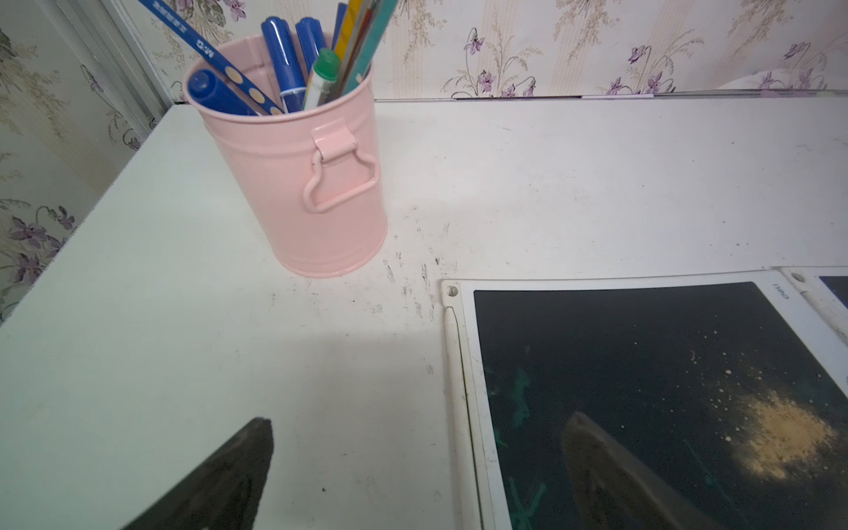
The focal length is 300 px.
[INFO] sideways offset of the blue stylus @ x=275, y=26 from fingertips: 3 in left
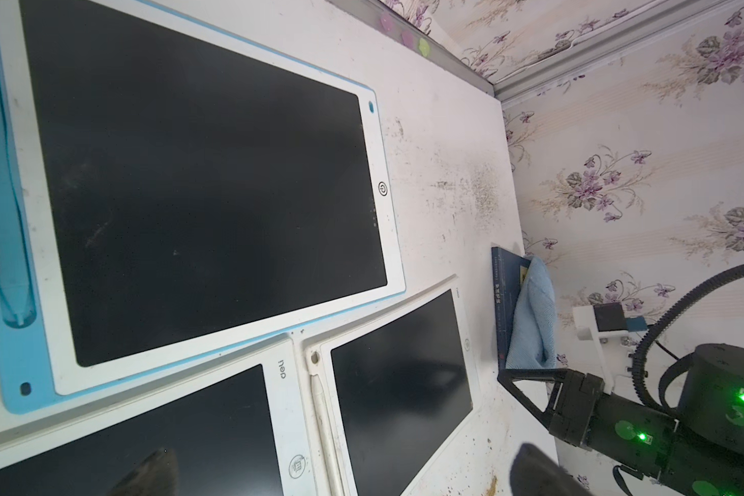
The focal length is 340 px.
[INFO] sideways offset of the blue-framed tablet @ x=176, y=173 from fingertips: 4 in left
